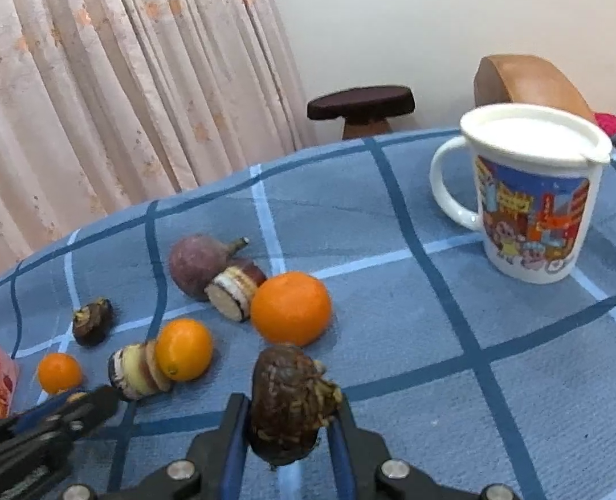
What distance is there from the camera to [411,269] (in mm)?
236

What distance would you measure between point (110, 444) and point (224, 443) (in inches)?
5.67

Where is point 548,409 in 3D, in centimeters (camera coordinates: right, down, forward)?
(11.8, 6.9, 12.6)

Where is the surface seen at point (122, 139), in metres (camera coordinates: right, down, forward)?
(-0.702, -0.463, 1.186)

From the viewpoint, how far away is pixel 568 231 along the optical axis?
16.4 centimetres

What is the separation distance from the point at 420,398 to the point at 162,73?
1.61 m

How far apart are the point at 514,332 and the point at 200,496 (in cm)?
18.1

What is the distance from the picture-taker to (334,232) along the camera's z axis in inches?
10.63

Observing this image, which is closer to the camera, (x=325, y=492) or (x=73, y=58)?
(x=325, y=492)

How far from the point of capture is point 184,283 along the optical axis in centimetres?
23.7

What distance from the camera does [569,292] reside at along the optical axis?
0.18 meters

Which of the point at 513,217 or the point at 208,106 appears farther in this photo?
the point at 208,106

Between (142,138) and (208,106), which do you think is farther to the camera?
(208,106)

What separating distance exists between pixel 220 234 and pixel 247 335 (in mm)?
101

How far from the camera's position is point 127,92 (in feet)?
3.81

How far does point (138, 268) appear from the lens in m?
0.29

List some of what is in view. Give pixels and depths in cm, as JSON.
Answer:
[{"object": "brown fruit", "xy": [290, 412], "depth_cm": 9.2}]

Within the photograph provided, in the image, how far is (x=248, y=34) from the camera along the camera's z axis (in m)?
1.79
